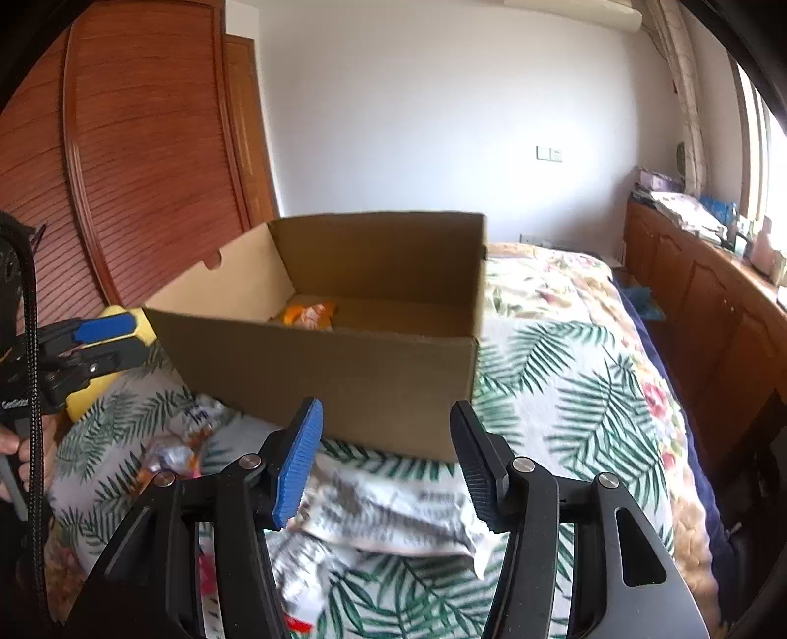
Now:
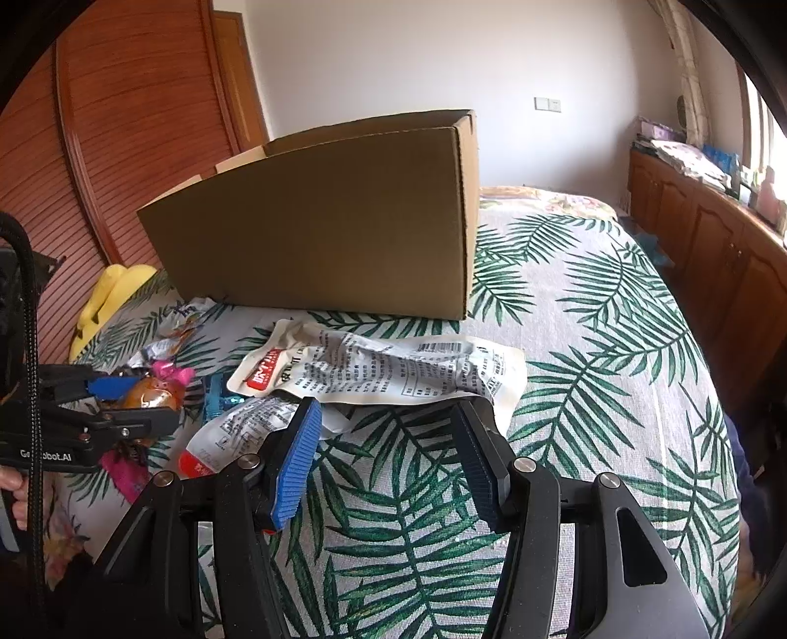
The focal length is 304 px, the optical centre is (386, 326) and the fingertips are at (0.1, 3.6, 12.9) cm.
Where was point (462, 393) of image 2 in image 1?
[452, 546]
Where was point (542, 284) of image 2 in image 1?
[533, 420]
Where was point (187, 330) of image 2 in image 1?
[202, 438]
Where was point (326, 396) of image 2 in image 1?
[342, 538]
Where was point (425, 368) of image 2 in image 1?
[424, 524]
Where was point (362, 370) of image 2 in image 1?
[371, 518]
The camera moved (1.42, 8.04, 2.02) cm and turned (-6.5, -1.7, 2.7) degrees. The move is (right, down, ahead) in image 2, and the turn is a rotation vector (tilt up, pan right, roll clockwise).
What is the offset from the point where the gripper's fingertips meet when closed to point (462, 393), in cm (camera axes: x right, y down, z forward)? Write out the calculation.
Same point in image 1: (452, 546)
Lens distortion: too large to triangulate
Depth by eye ~ 13.5 cm
Right of the camera ~ 3.5 cm
Down from the camera ~ 3.1 cm
From the fingertips = (right, down, depth) - fingertips = (3.5, 3.1, 13.5) - (0.1, 3.6, 12.9) = (3.4, -0.5, 0.6) cm
Would the fingertips close on that exact spot? maybe
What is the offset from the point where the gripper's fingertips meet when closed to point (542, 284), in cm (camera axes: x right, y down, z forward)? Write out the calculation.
Same point in image 1: (533, 420)
Lens distortion: too large to triangulate
Depth by eye ~ 21.1 cm
Right of the camera ~ 12.1 cm
Down from the camera ~ -3.2 cm
From the fingertips = (right, down, depth) - fingertips = (12.1, -3.2, 21.1) - (0.1, 3.6, 12.9) = (12.0, -6.8, 8.2) cm
Would the fingertips close on that exact spot? no
